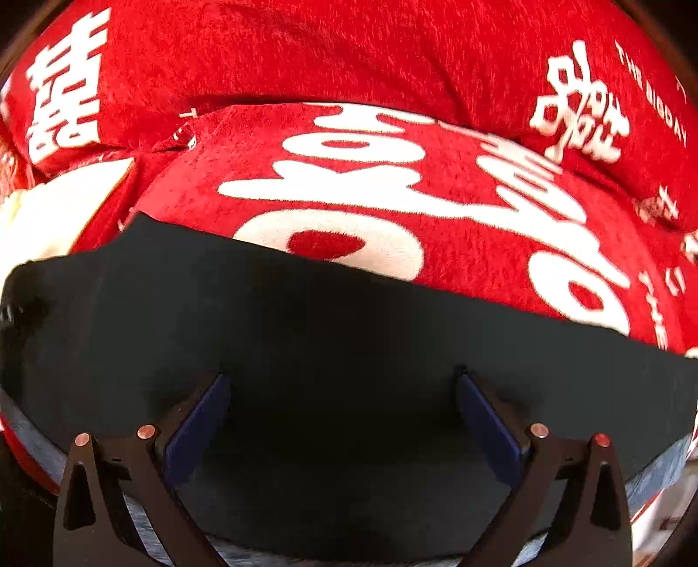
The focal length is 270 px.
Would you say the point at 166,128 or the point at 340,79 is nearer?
the point at 340,79

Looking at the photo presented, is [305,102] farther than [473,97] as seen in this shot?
Yes

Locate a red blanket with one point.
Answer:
[349,56]

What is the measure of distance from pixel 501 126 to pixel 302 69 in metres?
0.255

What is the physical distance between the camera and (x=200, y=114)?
26.9 centimetres

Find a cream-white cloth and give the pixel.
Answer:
[56,205]

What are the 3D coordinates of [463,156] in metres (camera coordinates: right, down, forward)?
(0.127, -0.147, 0.232)

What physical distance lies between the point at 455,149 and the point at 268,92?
8.96 inches

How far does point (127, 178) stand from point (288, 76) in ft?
0.857

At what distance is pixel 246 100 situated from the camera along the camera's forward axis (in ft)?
0.833

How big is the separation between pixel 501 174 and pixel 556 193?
82 mm

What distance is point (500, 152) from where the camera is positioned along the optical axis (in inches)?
9.80

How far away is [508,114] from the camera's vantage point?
0.224m

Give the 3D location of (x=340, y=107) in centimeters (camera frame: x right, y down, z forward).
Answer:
(-0.3, -23.0, 26.5)

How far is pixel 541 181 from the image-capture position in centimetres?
22.4

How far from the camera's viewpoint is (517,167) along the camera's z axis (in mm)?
233

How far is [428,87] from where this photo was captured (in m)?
0.221

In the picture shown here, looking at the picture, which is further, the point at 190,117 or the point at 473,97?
the point at 190,117

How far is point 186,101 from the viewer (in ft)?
0.798
